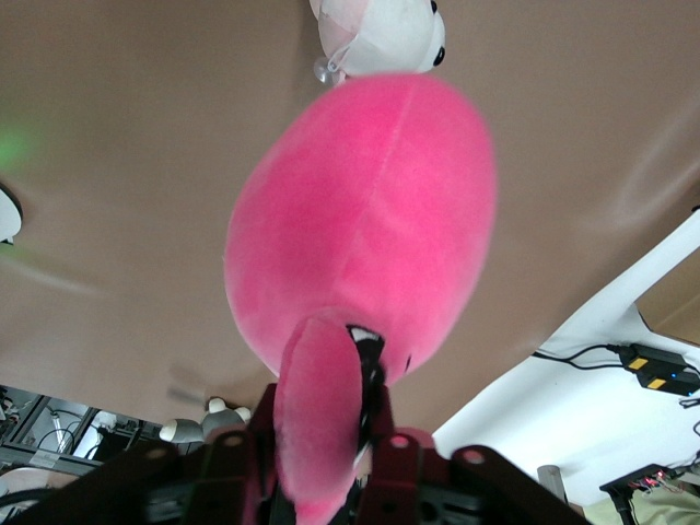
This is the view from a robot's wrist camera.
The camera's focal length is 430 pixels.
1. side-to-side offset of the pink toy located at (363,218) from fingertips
My estimate is 15 millimetres to the right.
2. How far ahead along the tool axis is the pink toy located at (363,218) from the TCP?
Close to 17 millimetres.
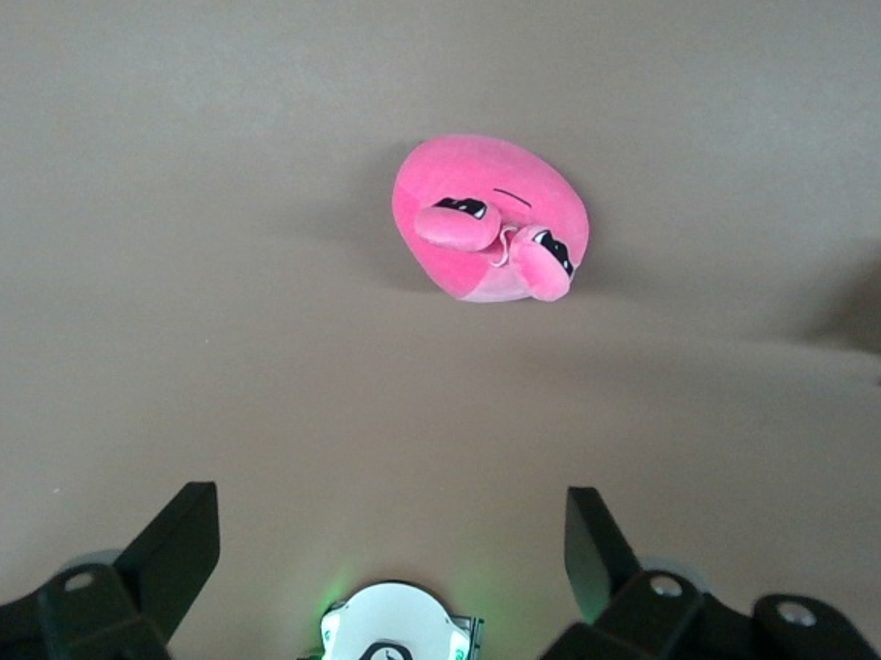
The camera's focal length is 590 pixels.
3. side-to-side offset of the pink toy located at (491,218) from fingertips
My estimate is 55 millimetres to the right.
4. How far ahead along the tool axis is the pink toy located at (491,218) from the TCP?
Close to 274 millimetres.
